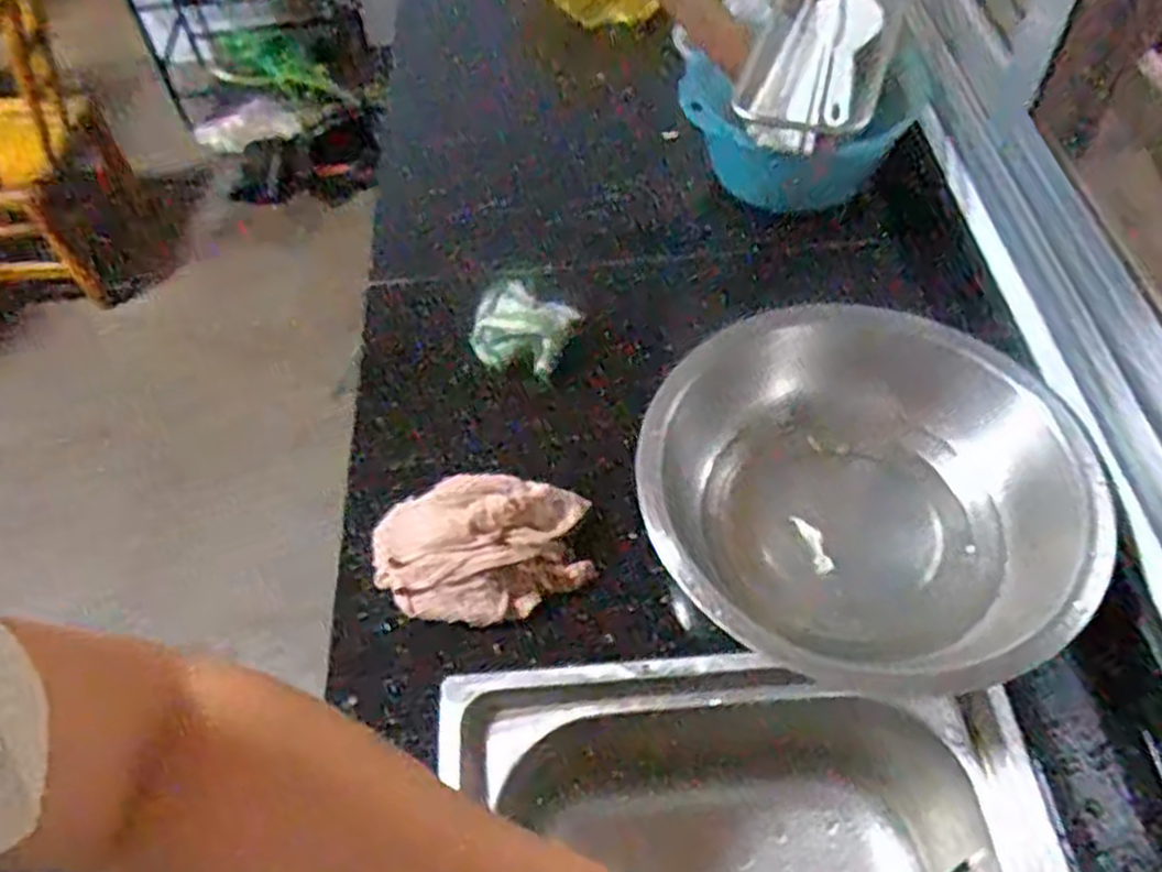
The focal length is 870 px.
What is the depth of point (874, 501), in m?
0.609
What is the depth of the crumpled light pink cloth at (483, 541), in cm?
67.4
